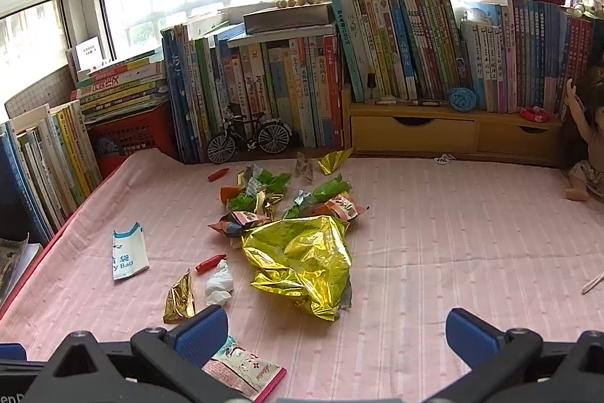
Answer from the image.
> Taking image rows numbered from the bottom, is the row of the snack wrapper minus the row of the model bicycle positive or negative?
Negative
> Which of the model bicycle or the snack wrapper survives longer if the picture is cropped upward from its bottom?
The model bicycle
